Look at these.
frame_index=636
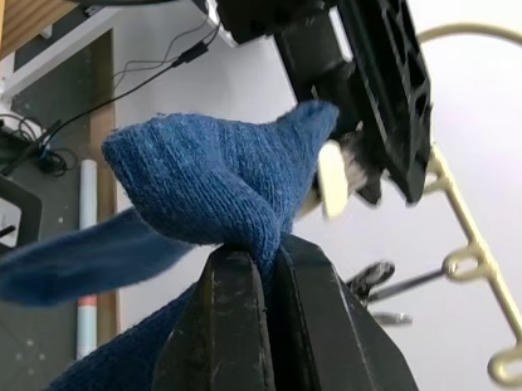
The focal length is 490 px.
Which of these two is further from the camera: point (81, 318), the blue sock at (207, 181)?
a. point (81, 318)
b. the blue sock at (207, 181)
a
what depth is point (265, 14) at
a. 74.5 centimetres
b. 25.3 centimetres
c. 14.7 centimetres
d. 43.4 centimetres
c
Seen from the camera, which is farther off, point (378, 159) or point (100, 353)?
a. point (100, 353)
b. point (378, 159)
b
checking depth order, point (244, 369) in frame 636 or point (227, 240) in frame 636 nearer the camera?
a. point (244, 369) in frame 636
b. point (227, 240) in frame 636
a
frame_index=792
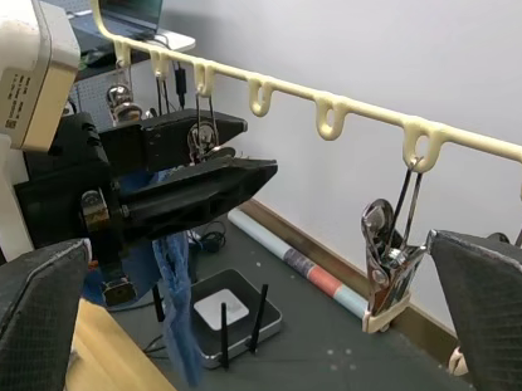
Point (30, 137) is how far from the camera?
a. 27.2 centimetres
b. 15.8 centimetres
b
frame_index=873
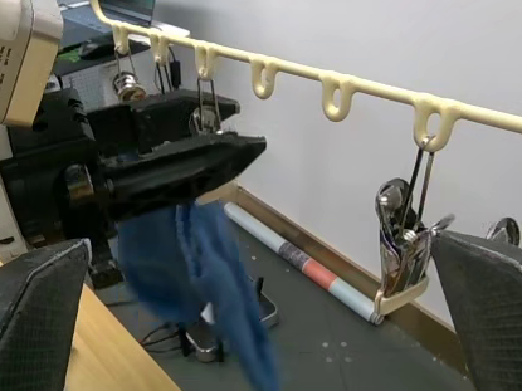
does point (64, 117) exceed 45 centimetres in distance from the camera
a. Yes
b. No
b
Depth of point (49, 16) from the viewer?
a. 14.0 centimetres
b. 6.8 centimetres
a
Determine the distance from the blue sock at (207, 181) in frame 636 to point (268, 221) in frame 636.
1.4 centimetres
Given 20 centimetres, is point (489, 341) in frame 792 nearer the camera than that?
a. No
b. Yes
b
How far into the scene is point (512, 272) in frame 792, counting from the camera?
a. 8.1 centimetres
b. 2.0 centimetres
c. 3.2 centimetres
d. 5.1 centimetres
a
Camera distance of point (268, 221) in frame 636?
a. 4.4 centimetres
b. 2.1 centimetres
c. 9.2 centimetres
c
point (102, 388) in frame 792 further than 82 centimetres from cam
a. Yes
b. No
b
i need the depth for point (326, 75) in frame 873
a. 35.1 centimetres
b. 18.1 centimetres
b
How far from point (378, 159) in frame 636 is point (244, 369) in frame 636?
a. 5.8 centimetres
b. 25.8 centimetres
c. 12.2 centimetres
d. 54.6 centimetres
c
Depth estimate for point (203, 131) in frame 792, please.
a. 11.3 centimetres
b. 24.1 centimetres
b
